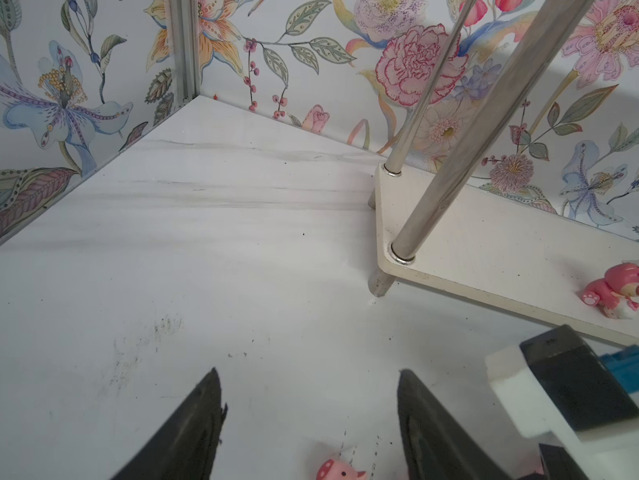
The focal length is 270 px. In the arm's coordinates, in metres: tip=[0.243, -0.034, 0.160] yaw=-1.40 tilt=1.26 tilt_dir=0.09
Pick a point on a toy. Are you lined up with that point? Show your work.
Toy: at (627, 281)
Going straight down, the gripper lands at: (259, 461)
Error right in the image ≈ 0.355 m
Error up in the image ≈ 0.131 m
Image right, in the arm's axes = (cos(yaw), sin(yaw)) = (cos(-1.40), sin(-1.40)) = (0.170, -0.985)
Image up, in the arm's axes = (-sin(yaw), cos(yaw)) = (0.985, 0.170)
Move = error right · image right + error up · image up = 0.355 · (0.170, -0.985) + 0.131 · (0.985, 0.170) = (0.189, -0.327) m
Target = tip + move = (0.243, -0.034) + (0.189, -0.327) = (0.432, -0.361) m
Length of the move = √(0.189² + (-0.327)²) = 0.378 m
Lined up (within 0.02 m)? 0.378 ≥ 0.02, so no
